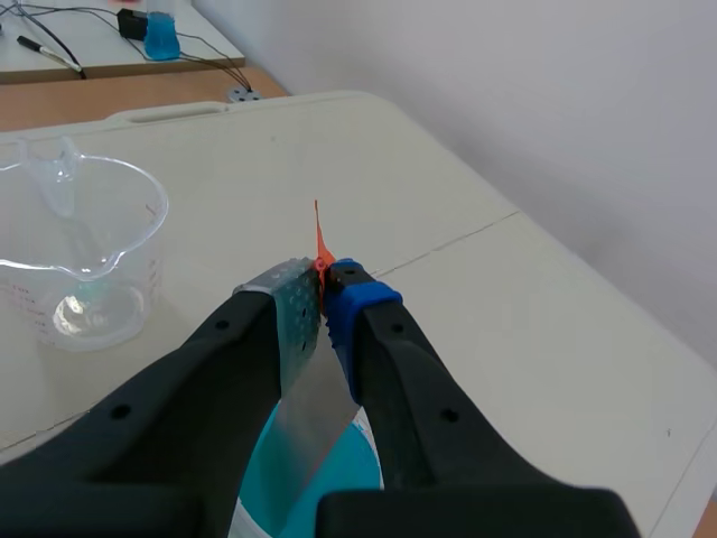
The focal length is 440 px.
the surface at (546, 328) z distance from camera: 390 mm.
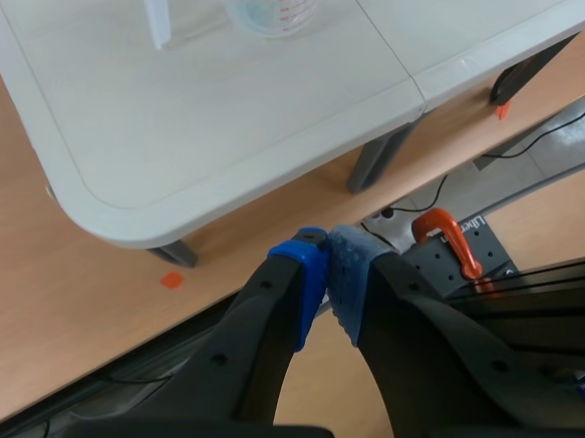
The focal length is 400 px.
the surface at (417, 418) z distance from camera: 80 mm.
